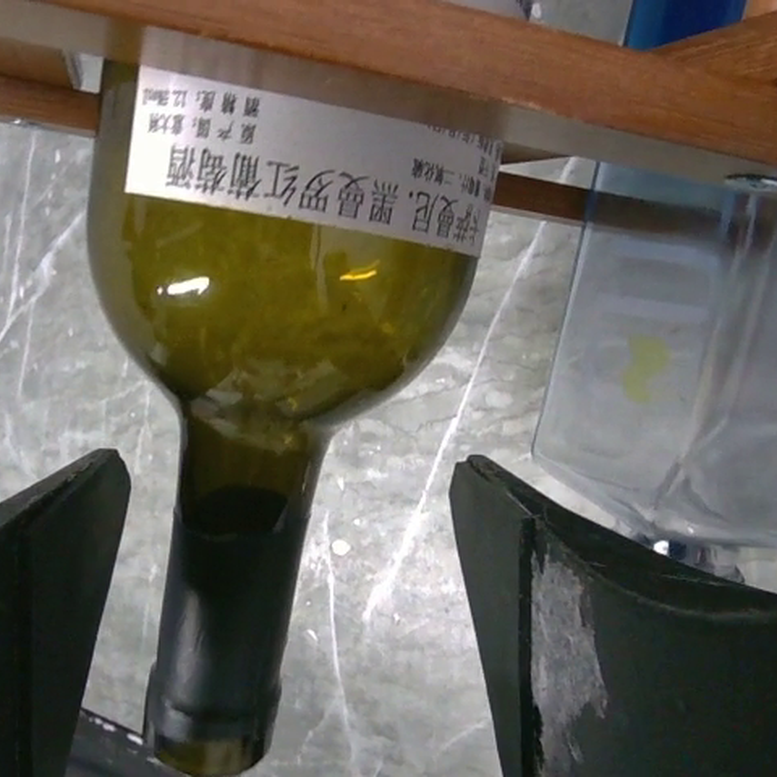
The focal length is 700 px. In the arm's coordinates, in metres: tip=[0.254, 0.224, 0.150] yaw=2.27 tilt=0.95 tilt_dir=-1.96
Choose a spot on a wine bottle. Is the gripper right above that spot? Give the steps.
Wine bottle: at (290, 211)
Going straight down, the gripper lands at: (288, 473)
Gap right in the image ≈ 0.025 m
Gap up in the image ≈ 0.047 m
Image right, in the arm's axes = (cos(yaw), sin(yaw)) = (cos(2.27), sin(2.27)) = (-0.644, 0.765)
Image up, in the arm's axes = (-sin(yaw), cos(yaw)) = (-0.765, -0.644)
Move = gap right * image right + gap up * image up = 0.025 * (-0.644, 0.765) + 0.047 * (-0.765, -0.644) = (-0.052, -0.011) m
Goal = tip + move = (0.254, 0.224) + (-0.052, -0.011) = (0.202, 0.213) m
Length of the move = sqrt((-0.052)^2 + (-0.011)^2) = 0.053 m
Lined up (within 0.02 m)? 0.053 >= 0.02, so no
